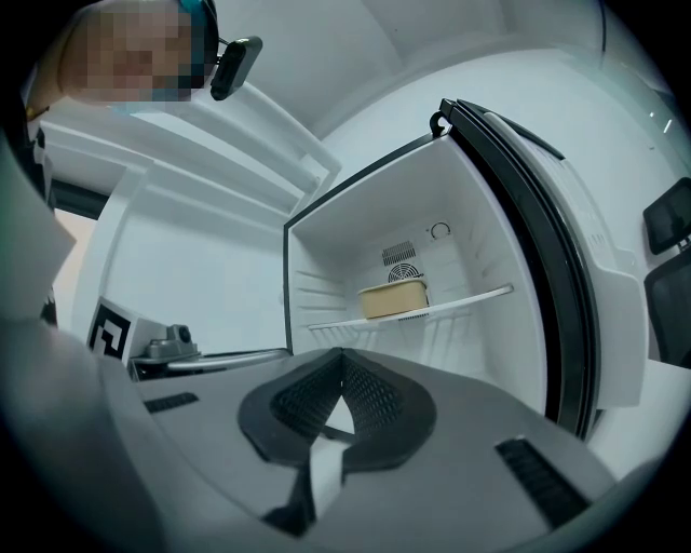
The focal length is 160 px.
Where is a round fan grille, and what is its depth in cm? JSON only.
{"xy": [402, 271], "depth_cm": 41.0}
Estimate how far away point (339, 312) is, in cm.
43.7
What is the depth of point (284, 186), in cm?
101.0
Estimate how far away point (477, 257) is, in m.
0.278
